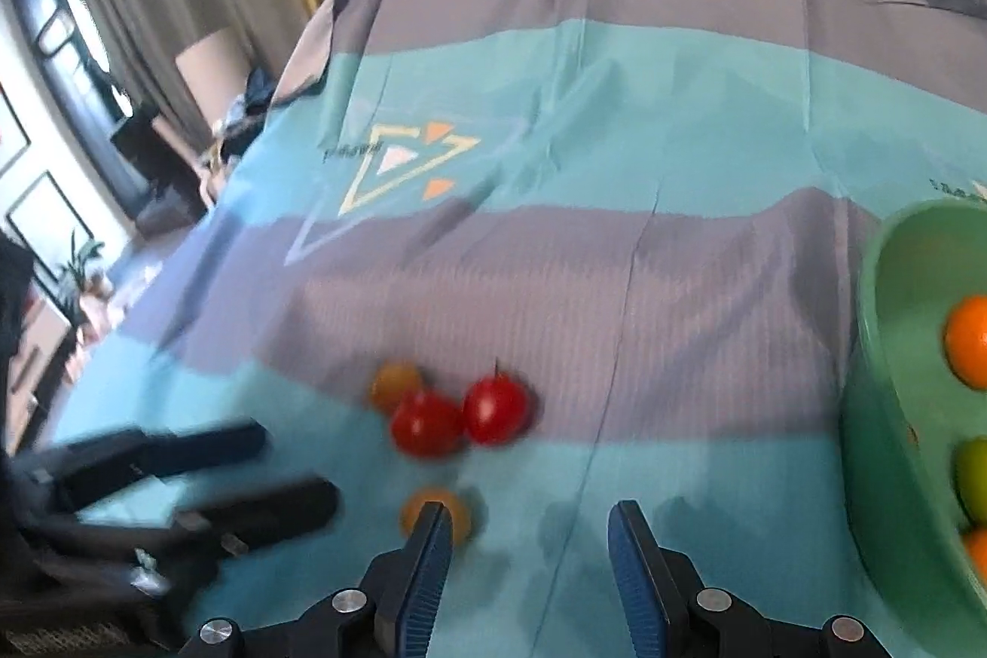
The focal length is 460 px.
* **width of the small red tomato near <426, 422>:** 3 cm
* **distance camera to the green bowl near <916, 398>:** 16 cm
